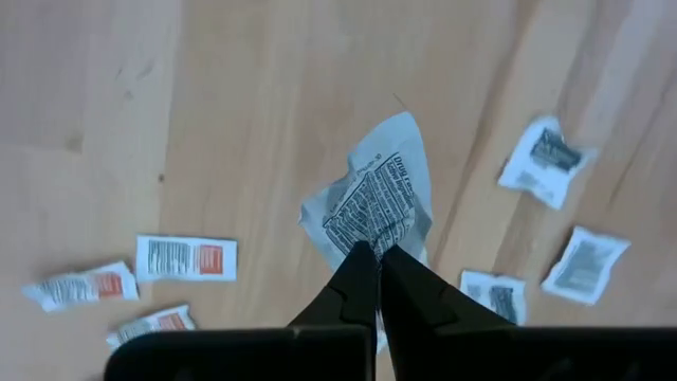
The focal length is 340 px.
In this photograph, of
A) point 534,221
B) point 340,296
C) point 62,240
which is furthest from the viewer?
point 534,221

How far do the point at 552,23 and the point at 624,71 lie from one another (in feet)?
0.199

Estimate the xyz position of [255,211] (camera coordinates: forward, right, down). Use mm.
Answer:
(220, -55, 11)

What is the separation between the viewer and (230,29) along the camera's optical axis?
18.8 cm

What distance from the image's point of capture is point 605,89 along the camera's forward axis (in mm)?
220

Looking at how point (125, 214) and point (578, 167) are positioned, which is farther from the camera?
point (578, 167)

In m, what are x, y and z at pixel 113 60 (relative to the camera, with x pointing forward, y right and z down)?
(0.187, -0.126, -0.073)

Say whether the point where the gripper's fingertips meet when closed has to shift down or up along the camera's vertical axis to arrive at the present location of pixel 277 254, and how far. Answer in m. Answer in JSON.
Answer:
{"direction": "down", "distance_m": 0.022}

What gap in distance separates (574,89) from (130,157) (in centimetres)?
28.0

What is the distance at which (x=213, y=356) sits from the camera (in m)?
0.035

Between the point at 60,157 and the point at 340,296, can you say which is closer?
the point at 340,296

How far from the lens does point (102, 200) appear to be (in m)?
0.208

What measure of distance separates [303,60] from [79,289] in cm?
20.5

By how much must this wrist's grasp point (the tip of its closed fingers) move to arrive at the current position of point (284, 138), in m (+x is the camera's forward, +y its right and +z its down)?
(0.099, -0.045, -0.053)

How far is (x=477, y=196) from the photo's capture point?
23.2 centimetres

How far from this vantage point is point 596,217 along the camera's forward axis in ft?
0.808

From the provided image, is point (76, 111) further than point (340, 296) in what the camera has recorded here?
Yes

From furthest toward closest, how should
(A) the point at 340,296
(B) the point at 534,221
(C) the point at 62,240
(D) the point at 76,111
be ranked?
(B) the point at 534,221 > (C) the point at 62,240 > (D) the point at 76,111 > (A) the point at 340,296

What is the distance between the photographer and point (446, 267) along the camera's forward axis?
9.67 inches

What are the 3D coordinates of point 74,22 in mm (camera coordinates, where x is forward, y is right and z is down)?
(180, -142, -91)

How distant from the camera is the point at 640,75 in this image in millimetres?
219

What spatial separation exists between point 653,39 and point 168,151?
1.011 feet

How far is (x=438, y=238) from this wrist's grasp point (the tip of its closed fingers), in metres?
0.142

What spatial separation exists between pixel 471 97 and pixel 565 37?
0.068 meters

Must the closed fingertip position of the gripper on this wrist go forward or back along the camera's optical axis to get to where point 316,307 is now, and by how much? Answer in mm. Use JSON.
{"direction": "back", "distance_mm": 45}

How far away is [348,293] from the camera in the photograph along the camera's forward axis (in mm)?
70

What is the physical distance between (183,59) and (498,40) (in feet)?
0.605
